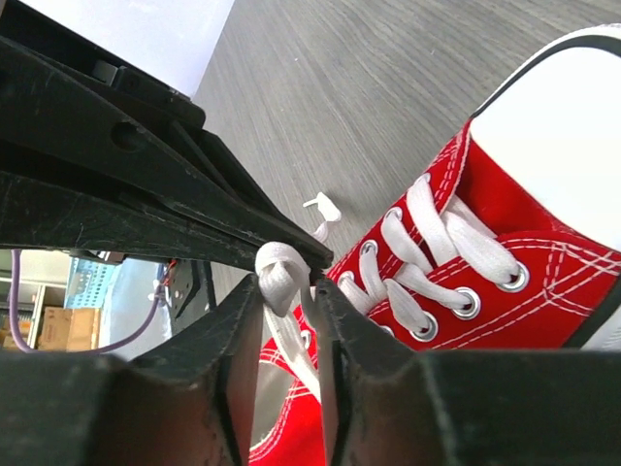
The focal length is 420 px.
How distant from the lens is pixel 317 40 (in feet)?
1.119

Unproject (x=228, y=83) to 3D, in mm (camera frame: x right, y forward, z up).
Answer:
(-101, 513, 184)

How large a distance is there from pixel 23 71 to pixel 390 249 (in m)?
0.123

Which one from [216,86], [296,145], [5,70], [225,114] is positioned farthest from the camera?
[216,86]

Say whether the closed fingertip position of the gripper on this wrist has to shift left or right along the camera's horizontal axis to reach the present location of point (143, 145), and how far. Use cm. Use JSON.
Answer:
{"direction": "left", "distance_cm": 4.0}

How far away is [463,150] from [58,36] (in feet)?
0.451

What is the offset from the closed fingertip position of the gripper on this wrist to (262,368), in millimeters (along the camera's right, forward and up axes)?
(-14, 44, -45)

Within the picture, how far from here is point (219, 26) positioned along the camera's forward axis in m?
0.625

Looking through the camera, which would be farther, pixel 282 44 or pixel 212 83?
pixel 212 83

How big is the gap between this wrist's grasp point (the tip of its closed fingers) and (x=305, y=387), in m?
0.048

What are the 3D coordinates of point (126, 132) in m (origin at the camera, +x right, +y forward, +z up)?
(-0.053, 0.118, 0.029)

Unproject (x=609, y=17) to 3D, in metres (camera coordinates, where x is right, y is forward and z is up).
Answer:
(0.109, 0.156, 0.078)

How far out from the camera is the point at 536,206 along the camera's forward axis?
0.402ft

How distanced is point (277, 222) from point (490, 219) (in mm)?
69

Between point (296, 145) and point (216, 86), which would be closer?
point (296, 145)

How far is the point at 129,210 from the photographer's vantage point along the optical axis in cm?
12.5

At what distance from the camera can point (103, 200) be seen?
121 millimetres

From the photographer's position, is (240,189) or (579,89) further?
(240,189)

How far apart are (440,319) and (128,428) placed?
0.113 meters

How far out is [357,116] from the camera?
0.901 ft

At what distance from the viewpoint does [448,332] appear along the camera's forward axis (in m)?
0.134

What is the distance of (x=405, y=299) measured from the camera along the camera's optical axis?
0.143 meters

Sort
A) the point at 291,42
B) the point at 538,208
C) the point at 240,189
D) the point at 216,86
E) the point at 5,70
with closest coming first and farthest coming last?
1. the point at 5,70
2. the point at 538,208
3. the point at 240,189
4. the point at 291,42
5. the point at 216,86

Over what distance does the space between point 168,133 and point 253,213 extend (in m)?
0.047

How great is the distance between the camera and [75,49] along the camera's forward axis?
13.7cm

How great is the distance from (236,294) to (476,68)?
0.533 ft

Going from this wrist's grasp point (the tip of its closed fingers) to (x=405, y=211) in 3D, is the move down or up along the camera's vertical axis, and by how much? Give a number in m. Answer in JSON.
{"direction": "up", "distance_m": 0.025}
